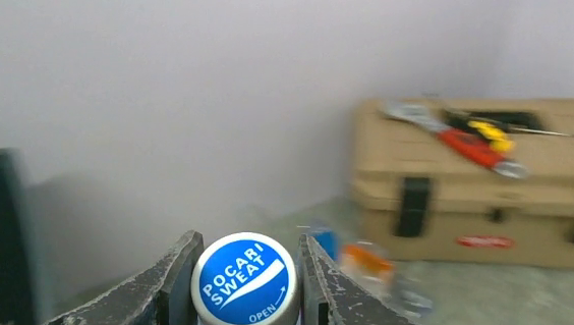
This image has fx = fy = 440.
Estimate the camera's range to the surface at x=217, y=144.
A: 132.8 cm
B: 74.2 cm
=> B: 74.2 cm
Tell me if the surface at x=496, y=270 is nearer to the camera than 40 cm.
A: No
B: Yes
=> A: No
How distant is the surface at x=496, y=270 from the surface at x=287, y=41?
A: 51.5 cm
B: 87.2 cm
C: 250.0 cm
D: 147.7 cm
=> A: 51.5 cm
